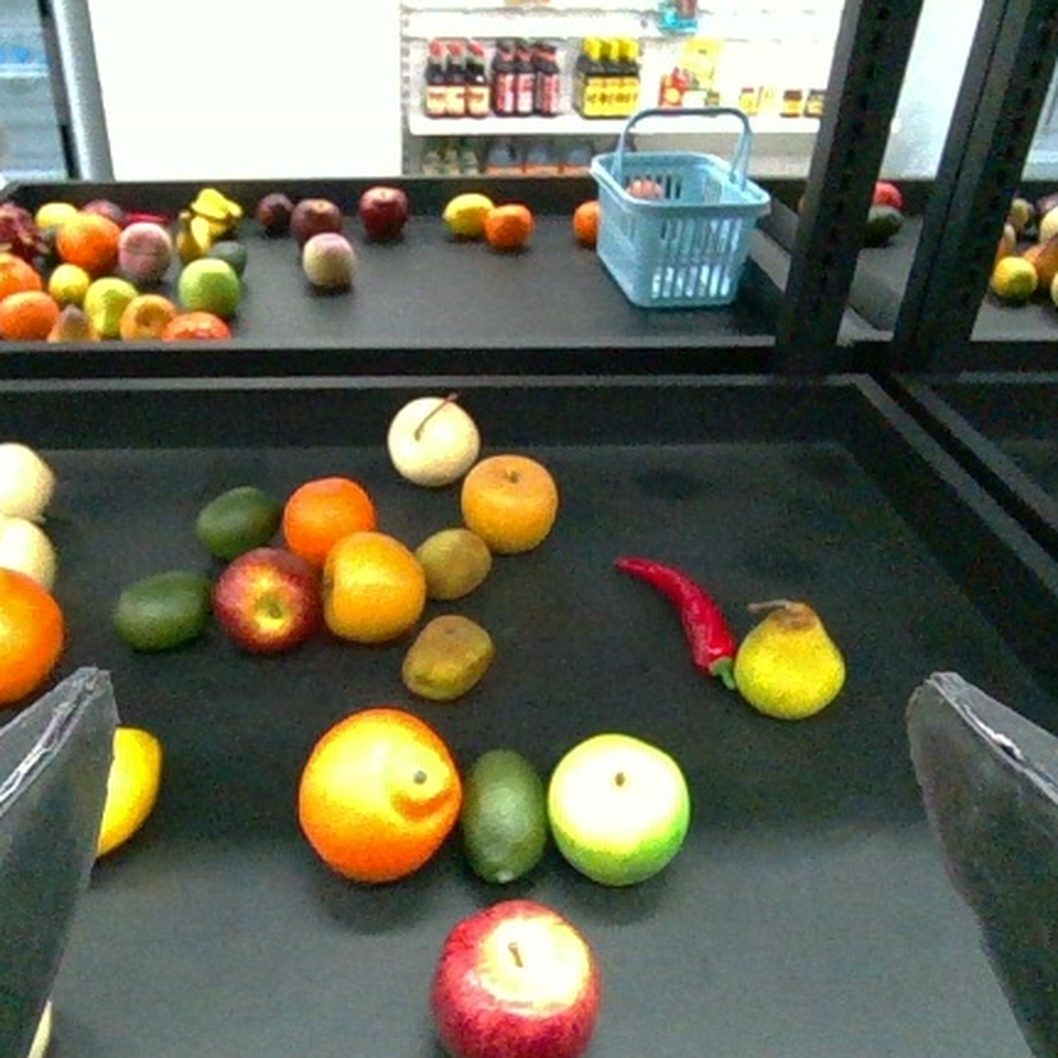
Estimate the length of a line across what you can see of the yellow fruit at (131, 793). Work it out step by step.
Physical span ~ 6.9 cm
Opposite edges: (124, 844), (141, 730)
Apparent span = sqrt((141 - 124)**2 + (844 - 730)**2) = 115 px
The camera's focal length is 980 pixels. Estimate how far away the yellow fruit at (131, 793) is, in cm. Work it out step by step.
Depth = focal length * physical span / apparent span = 980 * 6.9 / 115 = 58.8 cm
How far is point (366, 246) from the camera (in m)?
1.665
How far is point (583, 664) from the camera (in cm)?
74.4
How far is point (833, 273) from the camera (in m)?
1.019
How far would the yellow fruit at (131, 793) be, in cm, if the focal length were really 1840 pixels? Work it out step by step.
Depth = focal length * physical span / apparent span = 1840 * 6.9 / 115 = 110.4 cm
